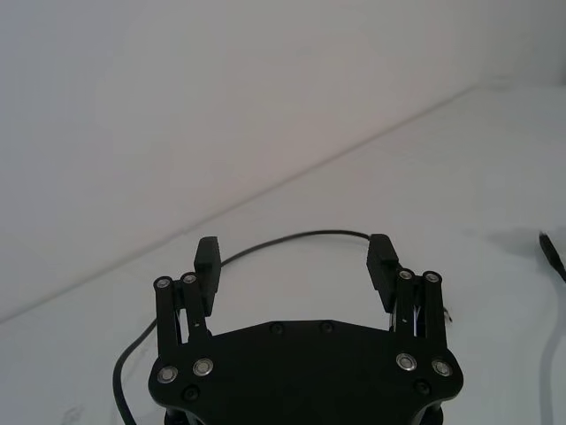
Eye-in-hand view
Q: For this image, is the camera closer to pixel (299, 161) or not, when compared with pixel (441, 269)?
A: Nope.
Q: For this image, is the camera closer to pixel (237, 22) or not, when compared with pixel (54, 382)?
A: Nope.
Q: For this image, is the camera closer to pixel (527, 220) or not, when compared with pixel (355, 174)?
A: Yep.
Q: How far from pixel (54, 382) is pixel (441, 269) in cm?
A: It comes to 36.7 centimetres.
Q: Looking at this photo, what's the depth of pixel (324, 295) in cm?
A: 32.1 centimetres from the camera.
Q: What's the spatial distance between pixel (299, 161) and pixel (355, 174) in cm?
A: approx 8.7 centimetres
